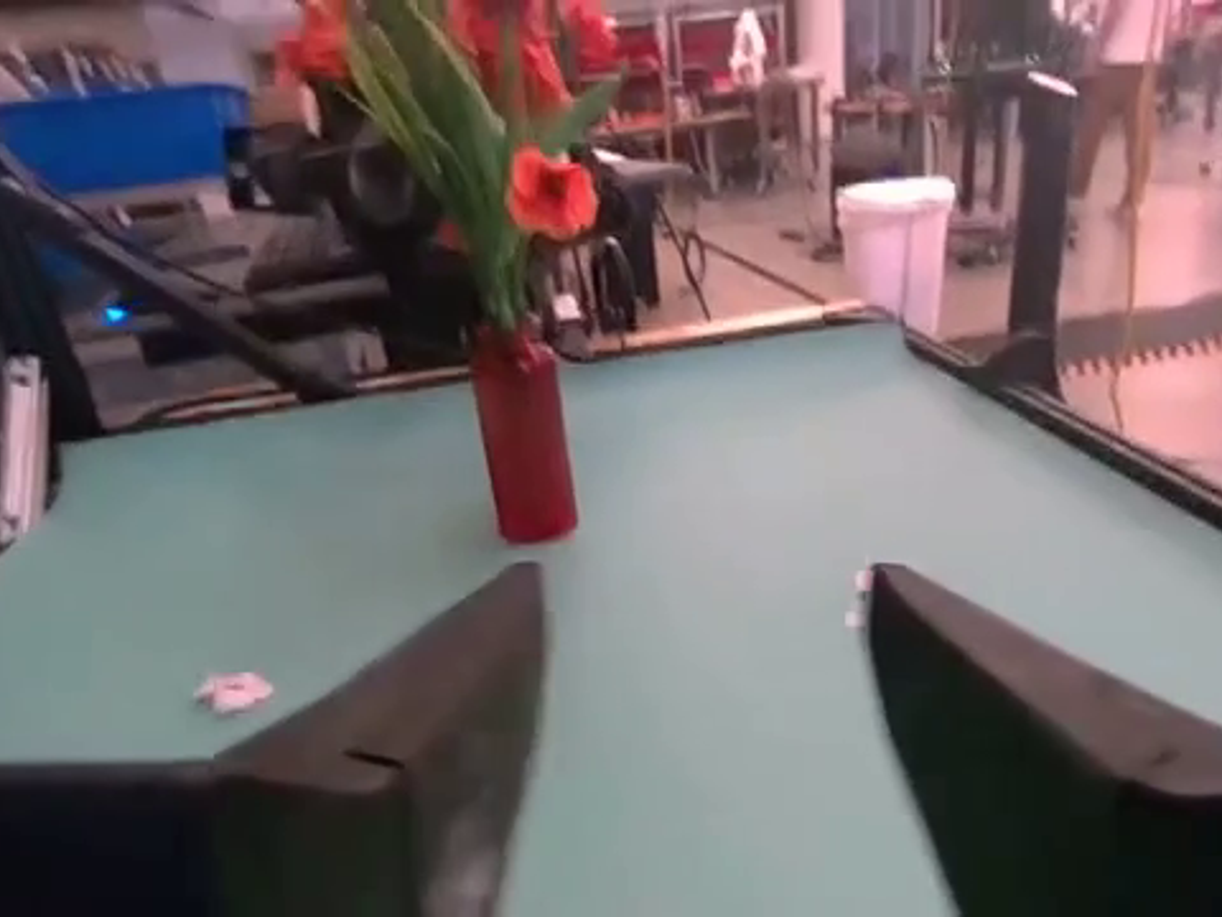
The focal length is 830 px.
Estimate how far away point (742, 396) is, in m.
0.69
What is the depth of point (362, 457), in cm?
65.6
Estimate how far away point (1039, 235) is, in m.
2.59
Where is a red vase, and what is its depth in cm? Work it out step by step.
Pixel: (523, 434)
Endpoints: (509, 335), (538, 540)
Span in pixels = sqrt((538 - 509)^2 + (540 - 335)^2) = 207 px
Physical span ≈ 12.6 cm
Depth = focal length * physical span / span in pixels = 830 * 12.6 / 207 = 50.5 cm
